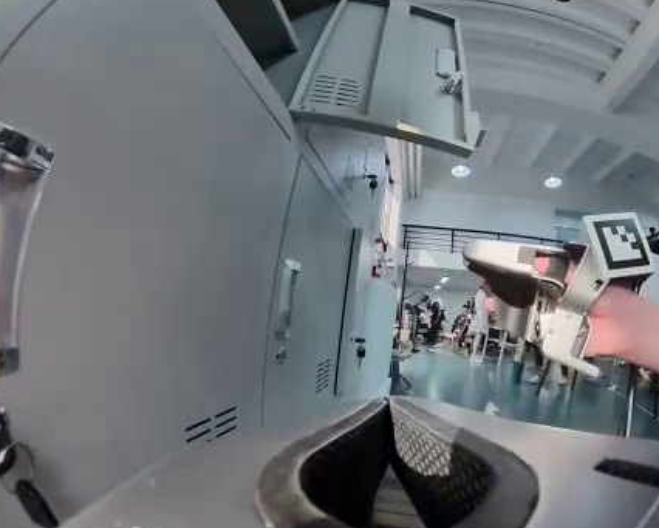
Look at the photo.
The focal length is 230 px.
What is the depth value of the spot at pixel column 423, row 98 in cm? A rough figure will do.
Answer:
31
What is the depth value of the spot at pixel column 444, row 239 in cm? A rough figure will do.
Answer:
559
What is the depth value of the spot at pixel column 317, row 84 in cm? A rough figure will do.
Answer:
31
